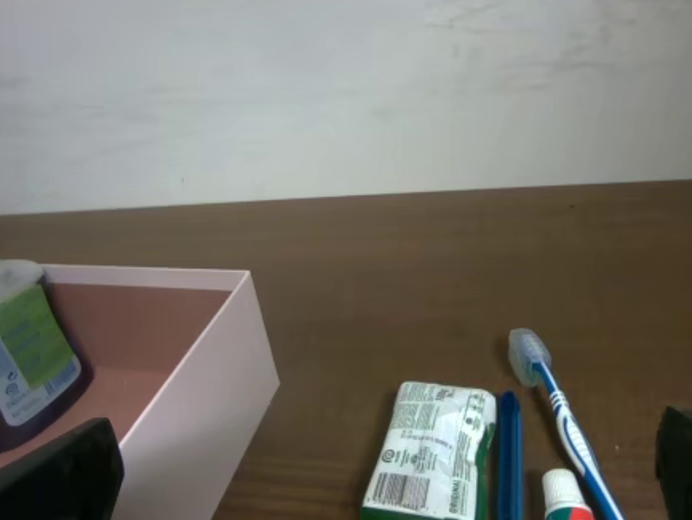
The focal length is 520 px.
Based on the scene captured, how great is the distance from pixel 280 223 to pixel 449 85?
0.791ft

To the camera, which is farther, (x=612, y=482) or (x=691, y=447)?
(x=612, y=482)

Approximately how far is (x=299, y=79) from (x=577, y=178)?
0.34 metres

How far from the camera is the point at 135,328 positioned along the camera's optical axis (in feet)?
1.21

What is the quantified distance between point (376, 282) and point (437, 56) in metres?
0.26

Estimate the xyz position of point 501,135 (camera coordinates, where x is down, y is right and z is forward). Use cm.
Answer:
(-13.9, 17.4, 57.1)

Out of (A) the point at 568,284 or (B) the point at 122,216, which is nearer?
(A) the point at 568,284

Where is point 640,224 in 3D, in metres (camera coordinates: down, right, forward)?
(-0.034, 0.285, 0.488)

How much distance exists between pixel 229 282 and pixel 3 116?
1.721 feet

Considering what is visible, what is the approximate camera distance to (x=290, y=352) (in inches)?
15.40

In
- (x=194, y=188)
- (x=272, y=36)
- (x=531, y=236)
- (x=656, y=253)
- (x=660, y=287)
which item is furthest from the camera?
(x=194, y=188)

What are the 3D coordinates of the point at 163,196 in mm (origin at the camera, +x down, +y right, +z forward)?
(-83, -236, 683)

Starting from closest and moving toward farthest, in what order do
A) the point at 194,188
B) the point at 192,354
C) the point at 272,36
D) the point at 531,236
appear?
the point at 192,354
the point at 531,236
the point at 272,36
the point at 194,188

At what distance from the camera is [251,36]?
560 mm

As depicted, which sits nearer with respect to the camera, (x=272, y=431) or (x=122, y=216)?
(x=272, y=431)

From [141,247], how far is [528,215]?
0.42 metres

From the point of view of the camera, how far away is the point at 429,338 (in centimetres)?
38.4

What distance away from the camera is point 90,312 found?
0.37 metres

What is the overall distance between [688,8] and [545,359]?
1.319ft

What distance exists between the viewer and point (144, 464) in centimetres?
21.7

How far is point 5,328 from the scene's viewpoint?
31.9 cm

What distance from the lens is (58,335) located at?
0.36 metres

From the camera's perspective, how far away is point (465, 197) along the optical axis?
59.5 centimetres
